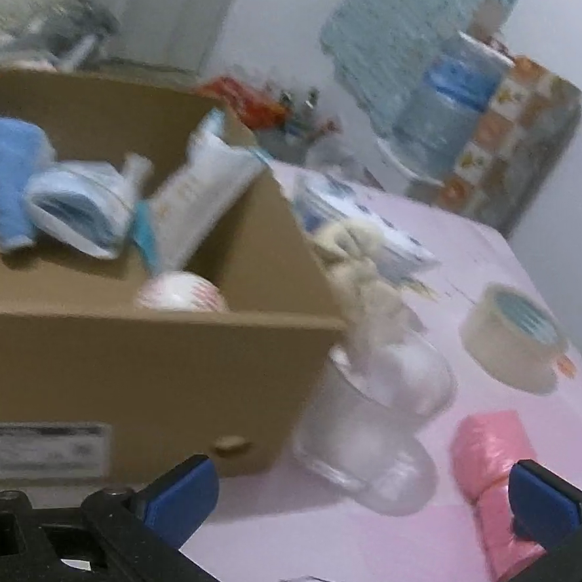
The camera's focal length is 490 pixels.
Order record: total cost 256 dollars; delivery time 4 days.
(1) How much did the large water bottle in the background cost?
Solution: The photo cannot show that.
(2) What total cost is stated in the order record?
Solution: 256 dollars.
(3) Jaw opening for the tape roll at column 514, row 337? Tell me briefly.
Solution: Probably around 0.099 m.
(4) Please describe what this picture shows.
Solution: A gripper is positioned over a pale pink surface holding an open cardboard box with several items inside, alongside a roll of tape, clear plastic items and a pink wrapped object, with a large water bottle in the background.
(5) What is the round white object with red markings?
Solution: A ball resembling a baseball.
